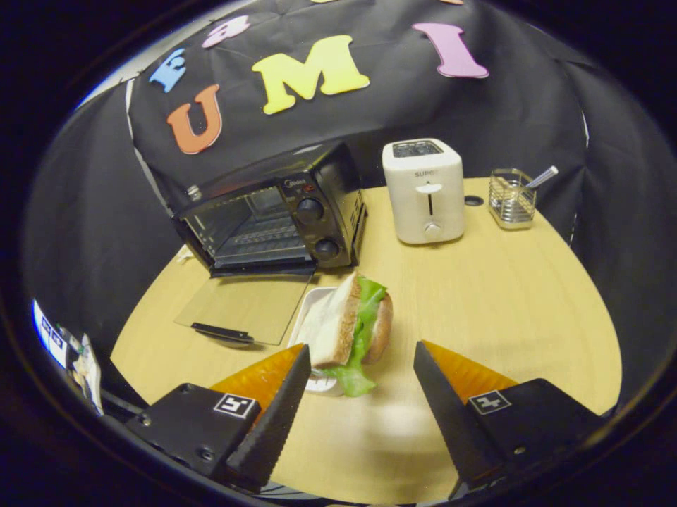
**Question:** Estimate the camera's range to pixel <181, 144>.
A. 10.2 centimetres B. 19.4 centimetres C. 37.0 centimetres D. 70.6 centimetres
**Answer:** D. 70.6 centimetres

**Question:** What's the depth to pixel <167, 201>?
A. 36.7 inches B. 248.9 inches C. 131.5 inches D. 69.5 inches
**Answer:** A. 36.7 inches

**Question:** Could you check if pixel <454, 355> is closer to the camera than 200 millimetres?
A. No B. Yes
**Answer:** B. Yes

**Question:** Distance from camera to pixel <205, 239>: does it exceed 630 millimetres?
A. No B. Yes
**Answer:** A. No

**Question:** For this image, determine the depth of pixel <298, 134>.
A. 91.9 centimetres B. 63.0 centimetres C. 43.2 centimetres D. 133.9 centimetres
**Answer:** B. 63.0 centimetres

